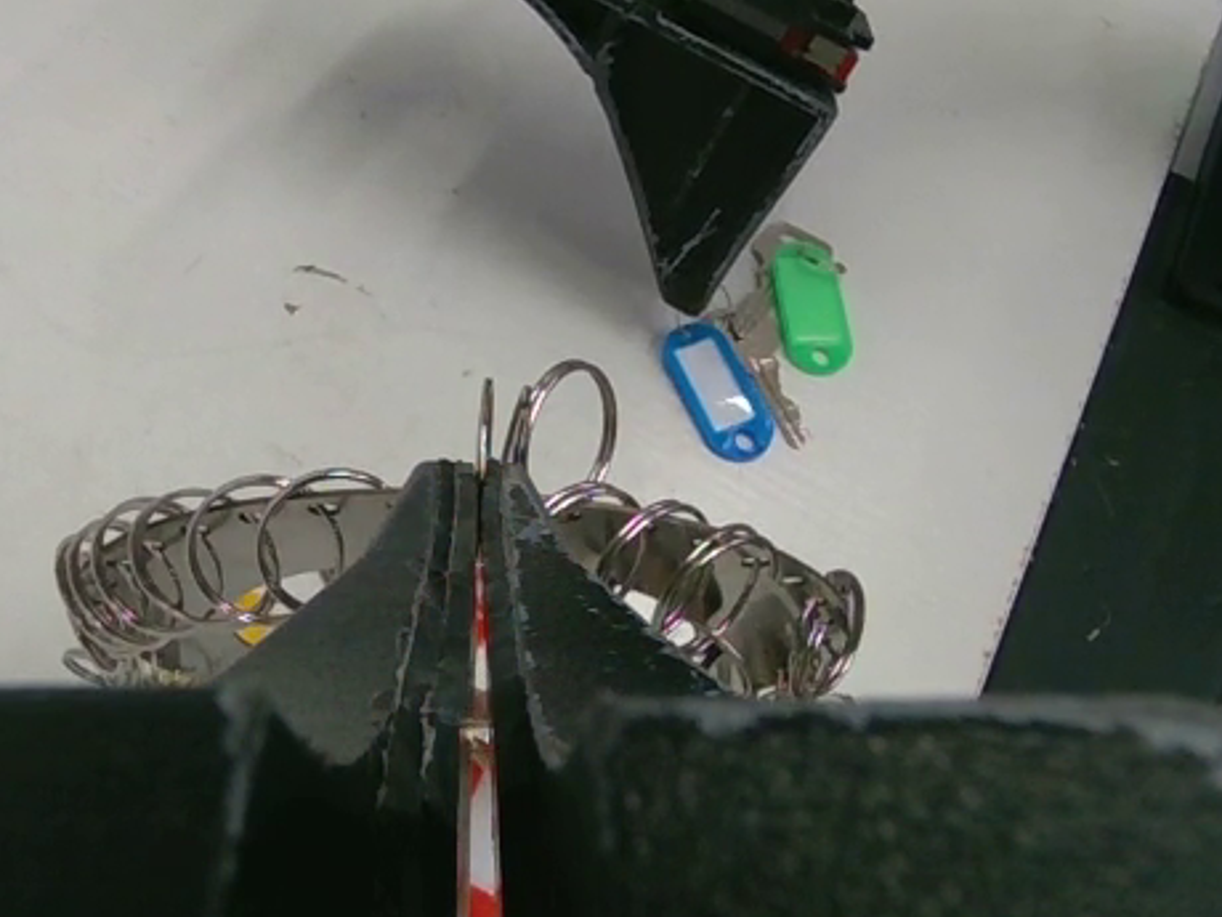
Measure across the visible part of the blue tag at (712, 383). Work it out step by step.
Real size ≈ 4.8 cm
Edges: (680, 327), (756, 458)
Apparent size = √((756 - 680)² + (458 - 327)²) = 151 px
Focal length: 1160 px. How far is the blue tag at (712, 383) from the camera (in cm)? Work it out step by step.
Distance from the camera = focal length × real size / apparent size = 1160 × 4.8 / 151 = 36.9 cm
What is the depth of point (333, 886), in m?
0.051
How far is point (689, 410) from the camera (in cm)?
36.0
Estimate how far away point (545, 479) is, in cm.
34.5
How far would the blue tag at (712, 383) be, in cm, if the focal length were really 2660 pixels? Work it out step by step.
Distance from the camera = focal length × real size / apparent size = 2660 × 4.8 / 151 = 84.6 cm
